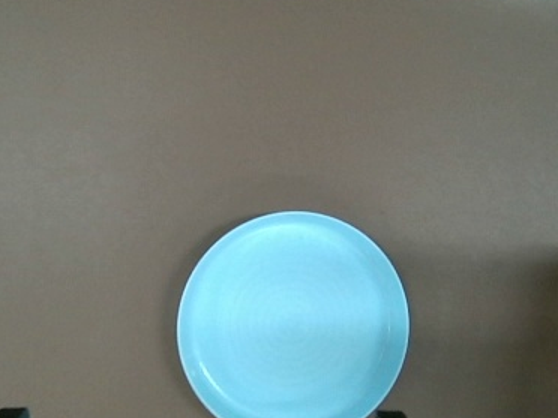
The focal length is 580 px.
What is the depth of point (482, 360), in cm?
49.4
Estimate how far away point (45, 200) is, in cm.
46.4
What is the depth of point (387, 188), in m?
0.486
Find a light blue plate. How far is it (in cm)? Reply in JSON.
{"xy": [291, 321], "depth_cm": 47.6}
